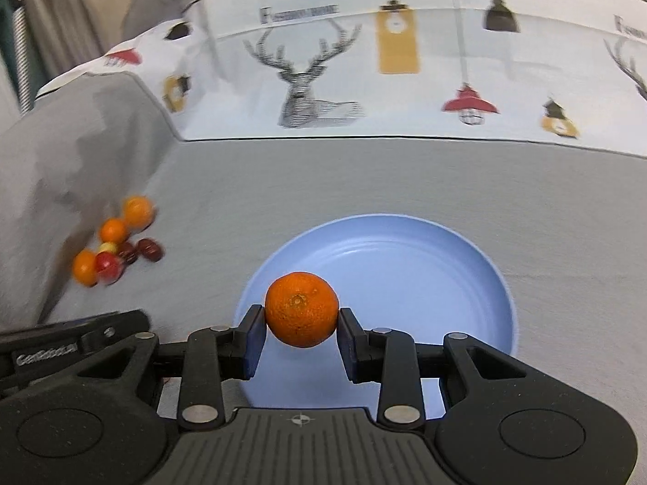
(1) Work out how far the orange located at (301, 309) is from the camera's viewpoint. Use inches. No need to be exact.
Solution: 5
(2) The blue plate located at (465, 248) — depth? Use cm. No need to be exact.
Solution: 25
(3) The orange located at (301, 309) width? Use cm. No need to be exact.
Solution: 3
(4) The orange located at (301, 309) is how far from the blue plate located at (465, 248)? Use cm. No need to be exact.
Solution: 17
